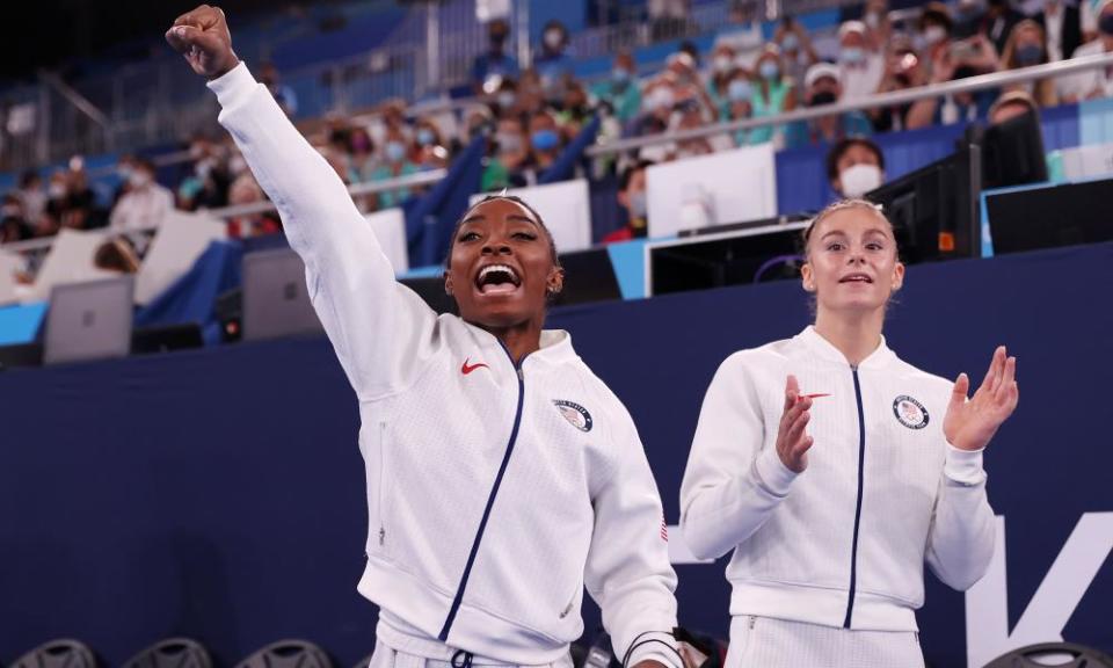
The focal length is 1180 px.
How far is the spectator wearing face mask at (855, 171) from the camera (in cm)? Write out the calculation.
Edge pixels: (855, 137), (855, 198)
True size ≈ 28.8 cm
Apparent size = 198 - 137 = 61 px
Depth = focal length × true size / apparent size = 1180 × 28.8 / 61 = 557.1 cm
